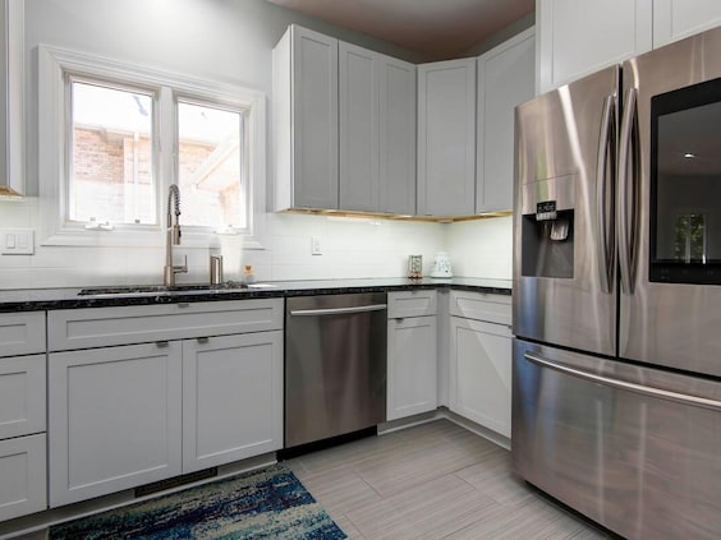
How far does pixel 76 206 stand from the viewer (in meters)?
2.23

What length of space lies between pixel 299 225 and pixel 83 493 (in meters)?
1.86

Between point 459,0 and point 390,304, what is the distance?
2085mm

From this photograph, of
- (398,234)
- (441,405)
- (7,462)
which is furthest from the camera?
(398,234)

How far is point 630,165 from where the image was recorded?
148 centimetres

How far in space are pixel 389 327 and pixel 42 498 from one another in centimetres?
178

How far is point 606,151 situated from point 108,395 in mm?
2224

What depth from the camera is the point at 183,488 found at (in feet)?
6.37

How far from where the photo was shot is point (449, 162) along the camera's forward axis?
9.65 feet

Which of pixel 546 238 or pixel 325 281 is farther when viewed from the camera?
pixel 325 281

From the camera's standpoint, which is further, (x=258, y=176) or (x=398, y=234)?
(x=398, y=234)

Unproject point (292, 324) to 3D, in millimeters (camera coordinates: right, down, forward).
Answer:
(-364, 292, 2158)

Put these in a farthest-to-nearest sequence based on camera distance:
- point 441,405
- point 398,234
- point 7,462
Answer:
1. point 398,234
2. point 441,405
3. point 7,462

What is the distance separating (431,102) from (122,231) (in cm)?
221

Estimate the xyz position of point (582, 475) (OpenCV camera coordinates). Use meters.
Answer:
(0.90, 0.84, 1.68)

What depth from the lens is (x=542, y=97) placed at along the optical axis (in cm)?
179

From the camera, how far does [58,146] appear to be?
212 centimetres

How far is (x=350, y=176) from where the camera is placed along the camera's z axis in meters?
2.70

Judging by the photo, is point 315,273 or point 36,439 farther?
point 315,273

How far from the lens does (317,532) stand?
5.41 ft

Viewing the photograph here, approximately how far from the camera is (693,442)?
4.45ft

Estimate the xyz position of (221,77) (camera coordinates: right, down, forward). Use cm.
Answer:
(-88, -122, 256)

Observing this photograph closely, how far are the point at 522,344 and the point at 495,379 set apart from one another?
0.53 metres
